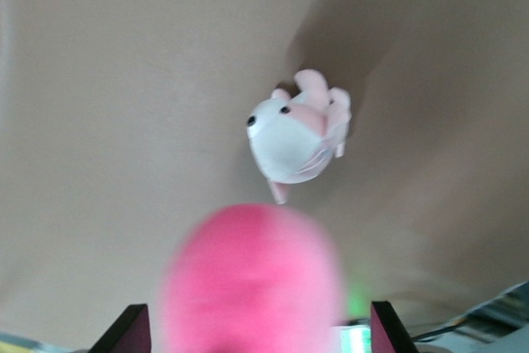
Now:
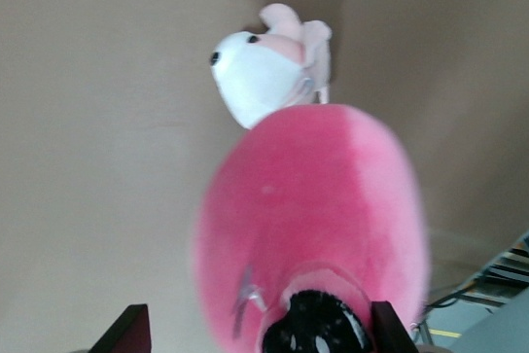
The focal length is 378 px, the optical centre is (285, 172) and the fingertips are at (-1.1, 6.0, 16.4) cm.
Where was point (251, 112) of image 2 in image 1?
[274, 169]
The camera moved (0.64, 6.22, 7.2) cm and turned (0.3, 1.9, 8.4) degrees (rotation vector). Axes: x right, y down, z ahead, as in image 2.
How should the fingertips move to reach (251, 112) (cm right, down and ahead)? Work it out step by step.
Match in image 1: (274, 169)
Lens distortion: small
Corrected for the turn = (274, 169) rotated by (-0.3, -1.9, -8.4) degrees = (261, 174)
Disparity in y = 174 - 112 = 62 px
Pixels from centre = 174 - 172 = 2 px
Depth = (focal length × move down - pixels from centre × move ahead) / disparity = (378 × 6.22 - 2 × 7.2) / 62 = (2351.16 - 14.4) / 62 = 2336.76 / 62 = 37.7 cm
Right of the camera = (x - centre x) × depth / focal length = (251 - 285) × 37.7 / 378 = -3.4 cm
Down from the camera = (y - centre y) × depth / focal length = (112 - 172) × 37.7 / 378 = -6.0 cm
Offset = (right, down, depth) - fingertips = (-3.4, -6.0, 37.7) - (-1.1, 6.0, 16.4) = (-2.3, -12.0, 21.3) cm
Would closing now pinch that exact spot? no
